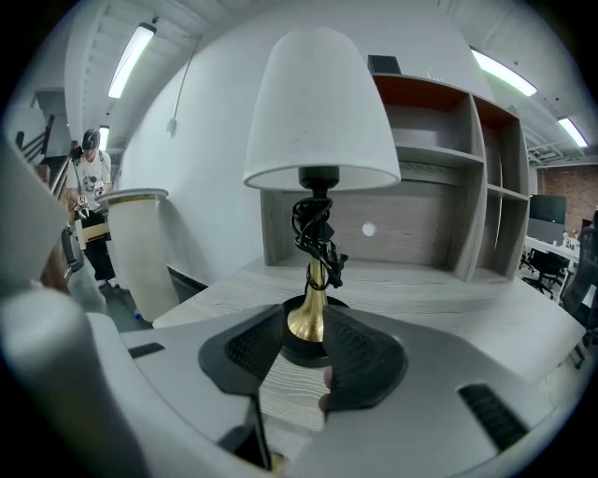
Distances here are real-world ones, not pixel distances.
point (204, 281)–point (331, 115) distance: 43 inches.
point (204, 281) z distance from camera: 33 inches.
estimated depth of point (349, 289): 12 inches.
distance point (220, 210) to point (263, 124): 27 inches.
measured distance point (209, 175) to point (349, 289): 32 inches.
point (331, 115) depth value: 3 inches.
point (220, 210) distance from lens: 25 inches.
estimated depth of point (209, 175): 25 inches.
